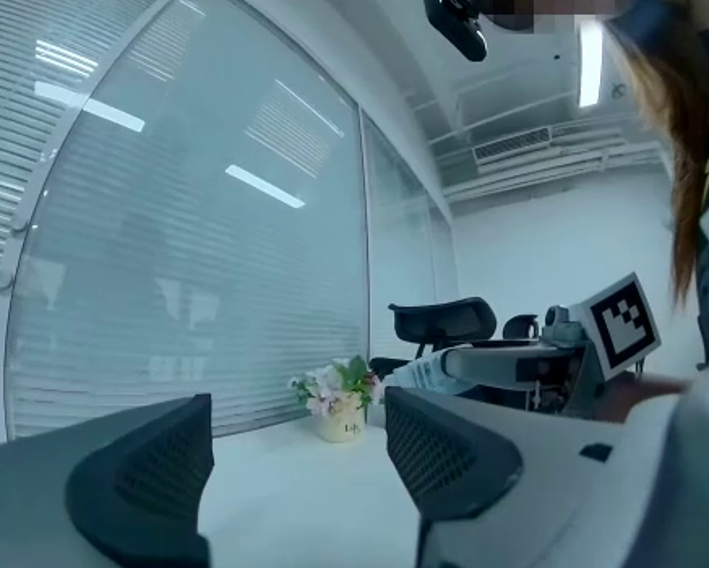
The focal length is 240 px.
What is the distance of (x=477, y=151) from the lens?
243.7 centimetres

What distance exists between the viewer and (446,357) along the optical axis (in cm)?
20.4

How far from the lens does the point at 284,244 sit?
68.9cm

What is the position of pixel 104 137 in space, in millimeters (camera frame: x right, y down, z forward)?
(-476, -292, 273)

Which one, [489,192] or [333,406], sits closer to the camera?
[333,406]

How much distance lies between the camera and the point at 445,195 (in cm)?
293.8

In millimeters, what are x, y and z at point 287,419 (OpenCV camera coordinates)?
(-174, 390, 635)

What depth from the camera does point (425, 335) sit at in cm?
80.0

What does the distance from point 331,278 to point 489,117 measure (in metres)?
2.825

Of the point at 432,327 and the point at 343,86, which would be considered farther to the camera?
the point at 343,86

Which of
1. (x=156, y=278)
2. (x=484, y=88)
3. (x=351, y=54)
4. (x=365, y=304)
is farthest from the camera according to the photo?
(x=484, y=88)

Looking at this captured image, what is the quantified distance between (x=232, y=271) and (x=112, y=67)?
589 millimetres

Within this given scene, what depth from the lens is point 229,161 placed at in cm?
53.7

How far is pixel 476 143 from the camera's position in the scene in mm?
2677

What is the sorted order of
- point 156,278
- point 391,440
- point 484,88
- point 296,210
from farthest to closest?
point 484,88 > point 296,210 > point 156,278 > point 391,440

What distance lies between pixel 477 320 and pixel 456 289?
91.60 inches

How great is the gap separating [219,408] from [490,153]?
3.142 meters

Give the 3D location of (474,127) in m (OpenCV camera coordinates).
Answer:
(1.410, -1.684, 2.394)

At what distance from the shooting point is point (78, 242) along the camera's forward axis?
25.1 centimetres

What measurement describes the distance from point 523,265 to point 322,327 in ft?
9.292

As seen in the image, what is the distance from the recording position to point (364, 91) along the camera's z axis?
134.9 cm

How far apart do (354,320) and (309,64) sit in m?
1.209

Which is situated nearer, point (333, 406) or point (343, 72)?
point (333, 406)
